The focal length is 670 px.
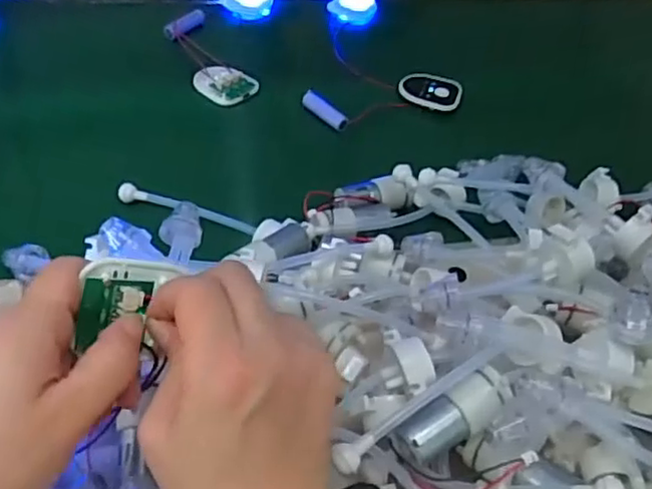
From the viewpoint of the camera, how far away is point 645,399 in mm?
331

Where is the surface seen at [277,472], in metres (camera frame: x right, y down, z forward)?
(-0.017, 0.082, 0.239)

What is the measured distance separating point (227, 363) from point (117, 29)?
0.597 meters

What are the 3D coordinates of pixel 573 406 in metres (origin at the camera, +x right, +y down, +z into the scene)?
(0.108, 0.071, 0.294)

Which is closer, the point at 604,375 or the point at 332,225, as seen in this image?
the point at 604,375

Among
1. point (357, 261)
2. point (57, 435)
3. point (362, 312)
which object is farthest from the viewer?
point (357, 261)

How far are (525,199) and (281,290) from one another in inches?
8.93

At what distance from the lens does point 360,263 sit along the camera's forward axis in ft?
1.457

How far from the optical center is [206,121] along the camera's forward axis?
769 mm

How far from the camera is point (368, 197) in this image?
1.665 ft

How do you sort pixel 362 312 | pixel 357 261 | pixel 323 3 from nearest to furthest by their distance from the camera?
pixel 362 312, pixel 357 261, pixel 323 3

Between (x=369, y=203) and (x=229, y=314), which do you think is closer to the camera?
(x=229, y=314)

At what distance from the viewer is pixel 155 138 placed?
2.492ft

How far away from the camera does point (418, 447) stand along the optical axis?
0.321 m

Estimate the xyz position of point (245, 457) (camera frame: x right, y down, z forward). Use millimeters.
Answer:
(-28, 74, 231)

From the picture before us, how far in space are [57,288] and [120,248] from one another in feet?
0.324

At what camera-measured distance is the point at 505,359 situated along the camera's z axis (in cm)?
35.1

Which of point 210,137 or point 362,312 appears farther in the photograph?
point 210,137

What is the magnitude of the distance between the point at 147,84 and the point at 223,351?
581 millimetres

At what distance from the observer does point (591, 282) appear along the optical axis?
383mm

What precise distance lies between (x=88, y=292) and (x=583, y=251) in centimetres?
25.4

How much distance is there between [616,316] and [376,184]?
0.229 meters

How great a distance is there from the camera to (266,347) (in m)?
0.243
